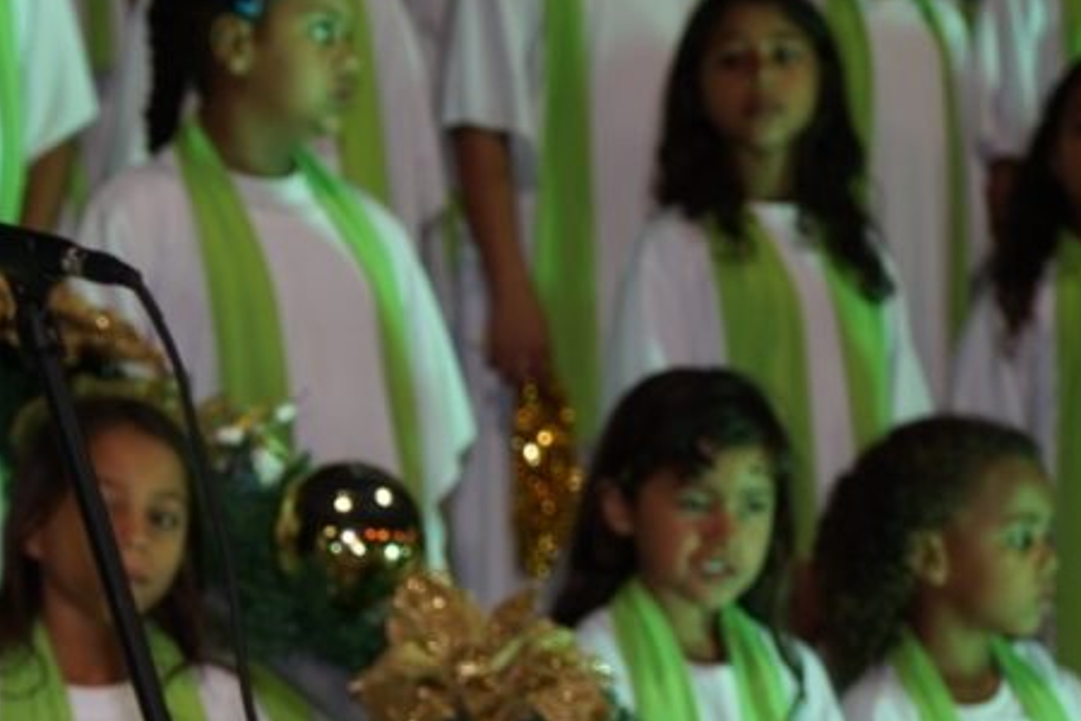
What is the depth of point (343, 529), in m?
5.449
